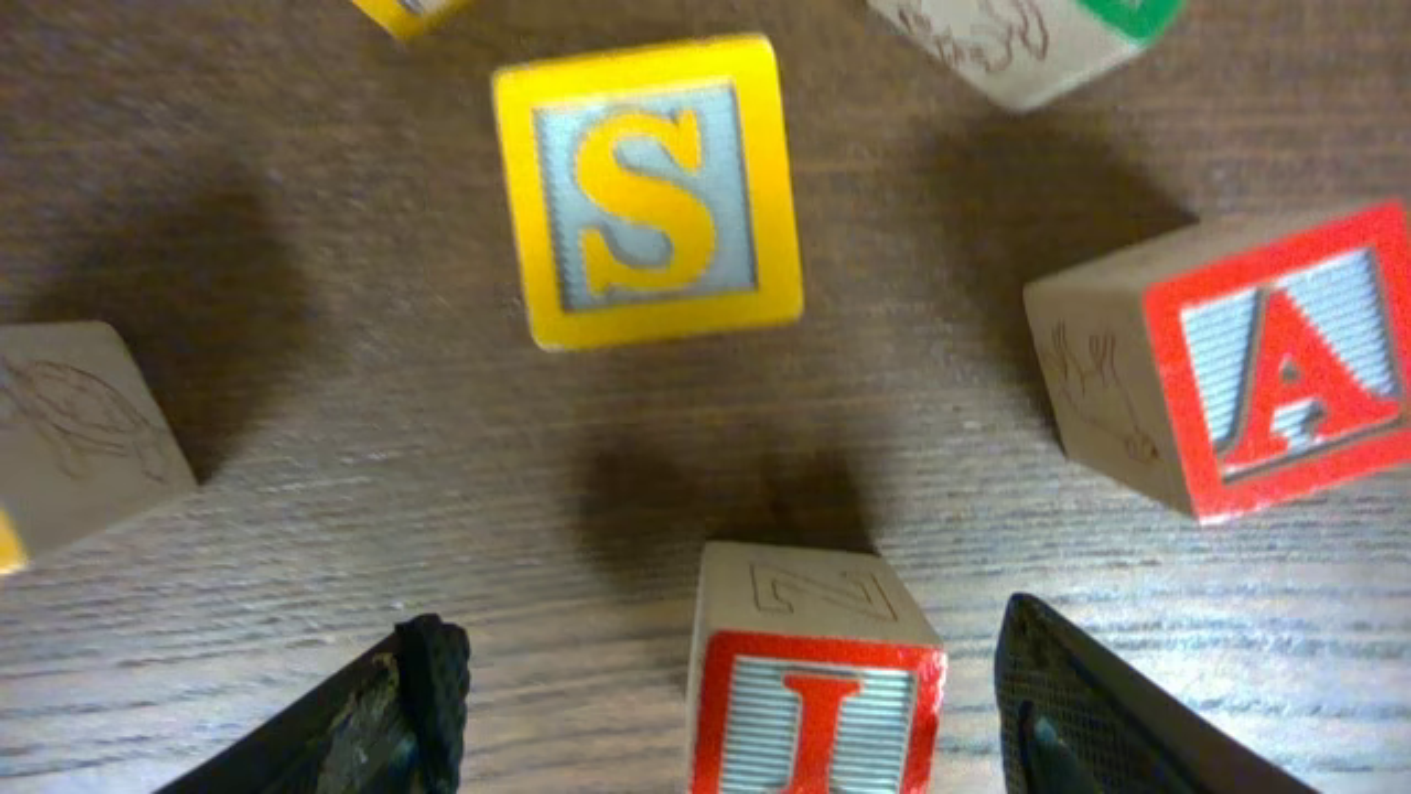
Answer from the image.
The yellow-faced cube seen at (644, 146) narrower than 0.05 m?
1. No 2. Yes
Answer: 2
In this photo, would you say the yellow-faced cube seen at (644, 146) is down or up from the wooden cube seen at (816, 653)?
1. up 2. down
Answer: 1
